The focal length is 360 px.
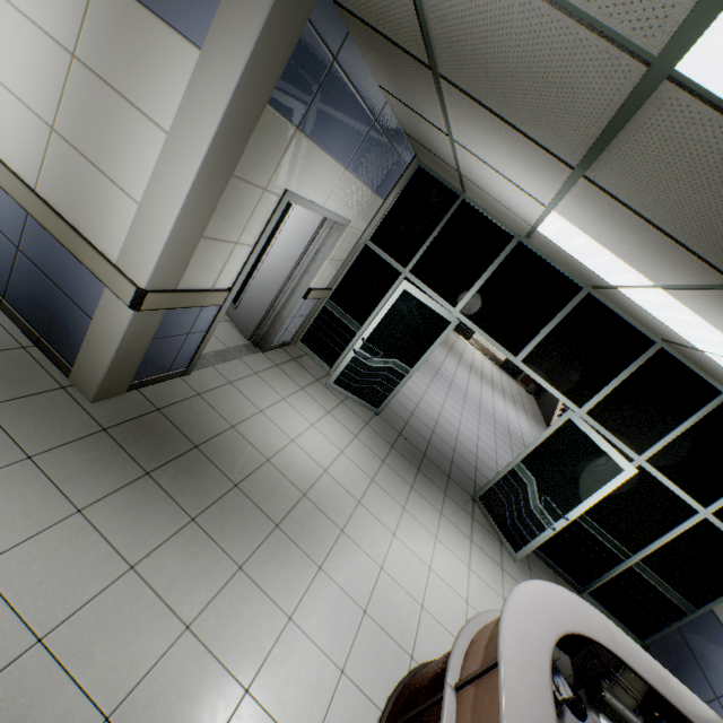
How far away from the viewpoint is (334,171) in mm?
3494

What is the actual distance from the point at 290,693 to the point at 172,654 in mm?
770

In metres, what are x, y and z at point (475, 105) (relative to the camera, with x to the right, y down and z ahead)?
(0.66, -1.49, 2.11)

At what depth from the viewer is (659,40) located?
3.12ft

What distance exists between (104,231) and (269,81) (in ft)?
5.05

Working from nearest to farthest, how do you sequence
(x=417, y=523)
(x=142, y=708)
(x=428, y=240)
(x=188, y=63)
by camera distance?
(x=142, y=708), (x=188, y=63), (x=417, y=523), (x=428, y=240)

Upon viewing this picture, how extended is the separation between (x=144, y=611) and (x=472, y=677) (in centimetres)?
190

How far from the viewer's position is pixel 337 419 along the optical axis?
5.00 m

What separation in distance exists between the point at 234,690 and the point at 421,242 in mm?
4957

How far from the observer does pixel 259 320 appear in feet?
16.5

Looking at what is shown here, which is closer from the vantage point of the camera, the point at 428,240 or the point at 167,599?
the point at 167,599

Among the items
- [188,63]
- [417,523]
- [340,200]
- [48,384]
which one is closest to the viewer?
[188,63]

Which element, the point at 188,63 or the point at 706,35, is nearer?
the point at 706,35

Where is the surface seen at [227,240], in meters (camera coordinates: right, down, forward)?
(-1.09, -0.99, 2.94)

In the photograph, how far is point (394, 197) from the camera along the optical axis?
5090mm

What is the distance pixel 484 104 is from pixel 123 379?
3.30 metres

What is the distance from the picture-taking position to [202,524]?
107 inches

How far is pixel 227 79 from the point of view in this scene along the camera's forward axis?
6.71ft

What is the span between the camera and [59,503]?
227 cm

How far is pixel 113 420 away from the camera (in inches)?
116

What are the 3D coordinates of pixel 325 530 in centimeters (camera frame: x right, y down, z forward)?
(-33, 158, 338)

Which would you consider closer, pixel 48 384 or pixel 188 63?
pixel 188 63

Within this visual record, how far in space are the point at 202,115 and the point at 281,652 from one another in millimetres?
3399
